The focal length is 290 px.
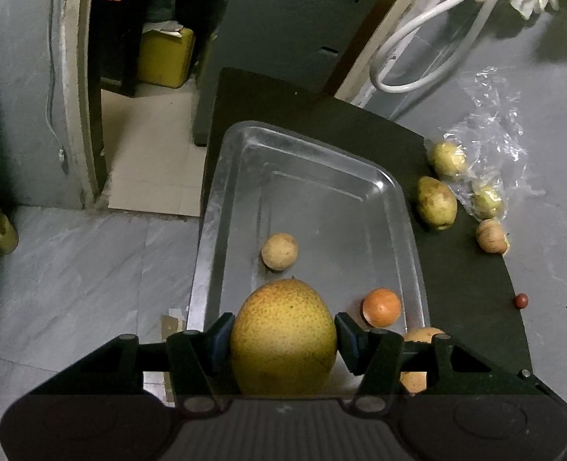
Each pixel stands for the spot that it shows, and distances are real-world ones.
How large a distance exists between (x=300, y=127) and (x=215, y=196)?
0.17 metres

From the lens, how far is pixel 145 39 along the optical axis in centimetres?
113.9

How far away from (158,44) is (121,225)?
0.97 meters

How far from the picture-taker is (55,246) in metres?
0.82

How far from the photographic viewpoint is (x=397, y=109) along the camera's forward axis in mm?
722

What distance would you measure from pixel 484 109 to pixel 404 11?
349 millimetres

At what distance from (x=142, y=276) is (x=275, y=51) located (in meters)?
0.94

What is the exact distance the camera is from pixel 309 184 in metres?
0.29

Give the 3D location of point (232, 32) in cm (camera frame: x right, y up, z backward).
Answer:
(-18.1, 70.9, -85.3)

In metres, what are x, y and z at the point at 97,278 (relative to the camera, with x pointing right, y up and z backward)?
(-0.634, -0.154, -0.839)

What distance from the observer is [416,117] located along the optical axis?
0.66 meters

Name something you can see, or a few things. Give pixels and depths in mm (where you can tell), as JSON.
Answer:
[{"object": "green-yellow fruit", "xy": [435, 201], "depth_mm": 306}, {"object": "small red berry", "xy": [522, 300], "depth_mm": 344}, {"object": "large yellow-green fruit", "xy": [282, 339], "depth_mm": 120}, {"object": "clear plastic bag", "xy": [491, 133]}, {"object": "orange", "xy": [382, 308], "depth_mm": 215}, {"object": "metal tray", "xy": [322, 212], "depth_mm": 279}]

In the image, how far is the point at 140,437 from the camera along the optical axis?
41 mm

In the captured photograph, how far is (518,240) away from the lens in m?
0.38

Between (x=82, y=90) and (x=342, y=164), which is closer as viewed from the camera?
(x=342, y=164)

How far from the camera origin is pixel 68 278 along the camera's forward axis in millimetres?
791

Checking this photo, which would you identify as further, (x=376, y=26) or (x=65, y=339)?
(x=65, y=339)

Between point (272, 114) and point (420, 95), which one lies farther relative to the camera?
point (420, 95)
